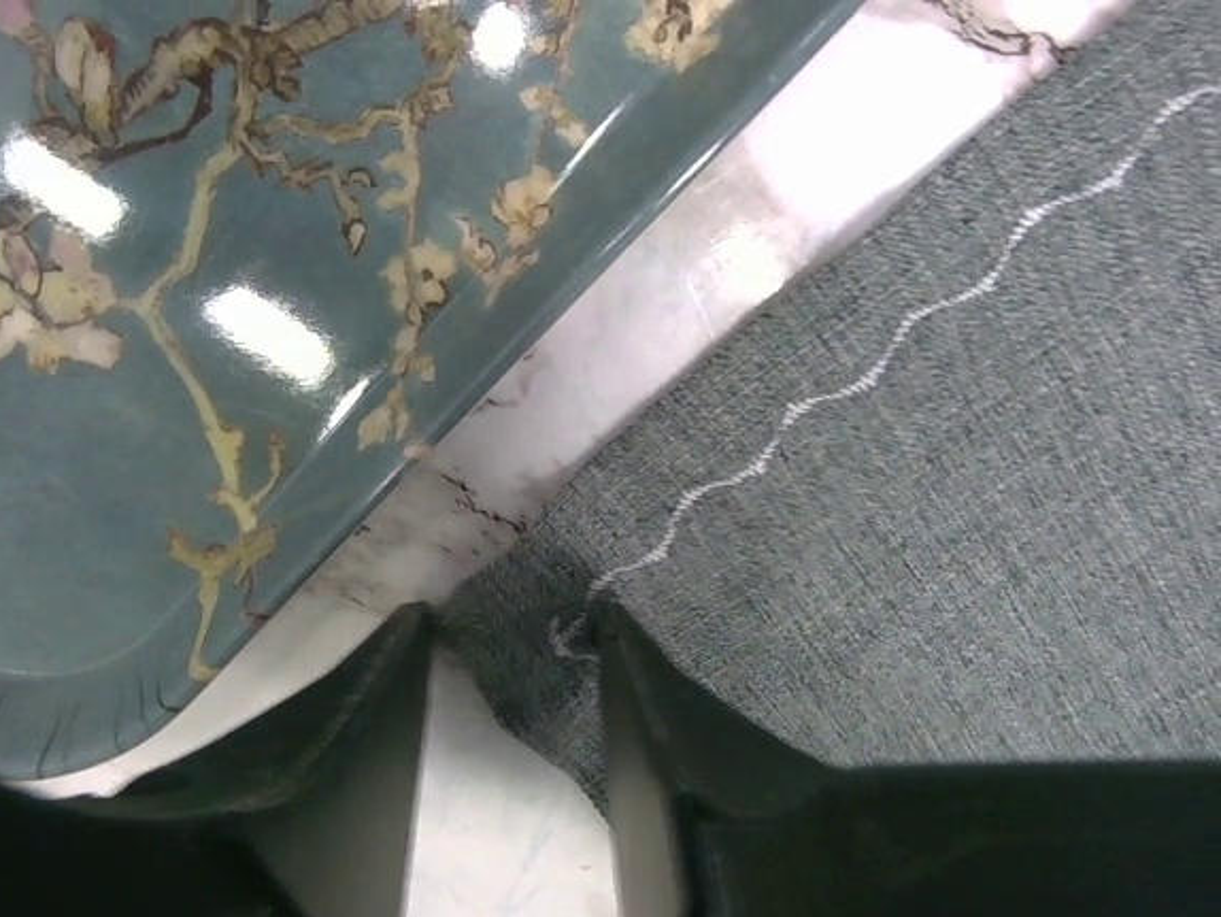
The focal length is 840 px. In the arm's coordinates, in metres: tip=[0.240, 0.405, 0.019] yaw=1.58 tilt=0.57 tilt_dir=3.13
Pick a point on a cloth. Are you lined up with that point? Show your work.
Cloth: at (915, 522)
Where the gripper would land: (512, 617)
Error right in the image ≈ 0.072 m
Error up in the image ≈ 0.017 m
Image right, in the arm's axes = (cos(yaw), sin(yaw)) = (cos(1.58), sin(1.58)) = (-0.009, 1.000)
Image up, in the arm's axes = (-sin(yaw), cos(yaw)) = (-1.000, -0.009)
Move = error right * image right + error up * image up = 0.072 * (-0.009, 1.000) + 0.017 * (-1.000, -0.009) = (-0.018, 0.072) m
Target = tip + move = (0.240, 0.405) + (-0.018, 0.072) = (0.222, 0.477) m
Distance to move = sqrt((-0.018)^2 + 0.072^2) = 0.074 m
Lined up (within 0.02 m)? 0.074 >= 0.02, so no
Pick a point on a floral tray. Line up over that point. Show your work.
Floral tray: at (203, 256)
Where the gripper would land: (512, 617)
Error right in the image ≈ -0.045 m
Error up in the image ≈ 0.063 m
Image right, in the arm's axes = (cos(yaw), sin(yaw)) = (cos(1.58), sin(1.58)) = (-0.009, 1.000)
Image up, in the arm's axes = (-sin(yaw), cos(yaw)) = (-1.000, -0.009)
Move = error right * image right + error up * image up = -0.045 * (-0.009, 1.000) + 0.063 * (-1.000, -0.009) = (-0.063, -0.046) m
Target = tip + move = (0.240, 0.405) + (-0.063, -0.046) = (0.177, 0.359) m
Distance to move = sqrt((-0.063)^2 + (-0.046)^2) = 0.078 m
Lined up already (within 0.02 m)? 0.078 >= 0.02, so no
